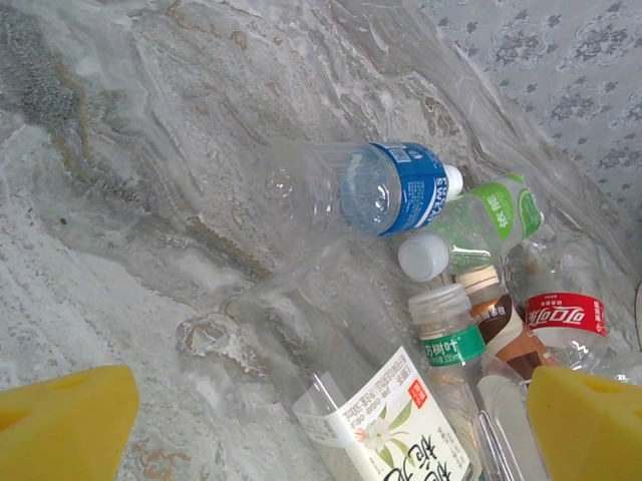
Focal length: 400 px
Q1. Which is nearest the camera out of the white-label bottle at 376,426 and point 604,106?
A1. The white-label bottle at 376,426

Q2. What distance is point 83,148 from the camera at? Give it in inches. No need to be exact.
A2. 8 in

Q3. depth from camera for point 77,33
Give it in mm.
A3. 225 mm

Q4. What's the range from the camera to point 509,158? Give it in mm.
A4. 449 mm

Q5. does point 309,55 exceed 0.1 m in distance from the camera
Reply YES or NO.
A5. YES

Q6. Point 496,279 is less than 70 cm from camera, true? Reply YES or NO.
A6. YES

